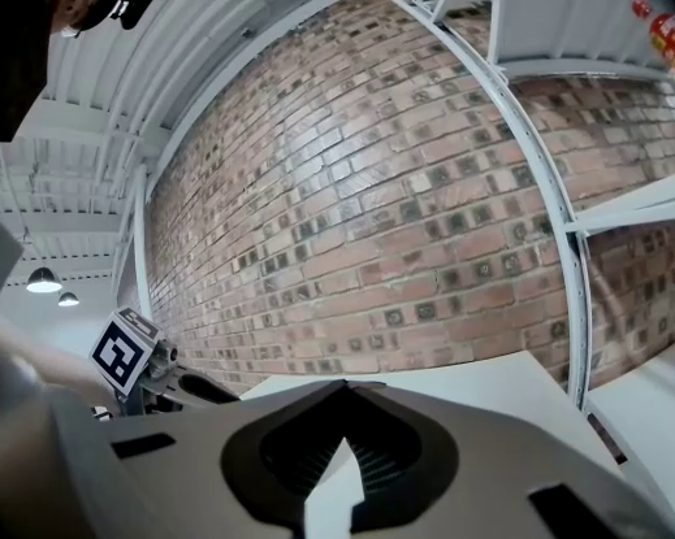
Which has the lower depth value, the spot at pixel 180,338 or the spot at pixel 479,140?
The spot at pixel 479,140
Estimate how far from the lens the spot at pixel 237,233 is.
Approx. 75.3 centimeters
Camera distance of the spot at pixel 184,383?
Approx. 19.9 centimeters
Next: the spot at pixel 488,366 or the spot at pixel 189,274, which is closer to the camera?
The spot at pixel 488,366
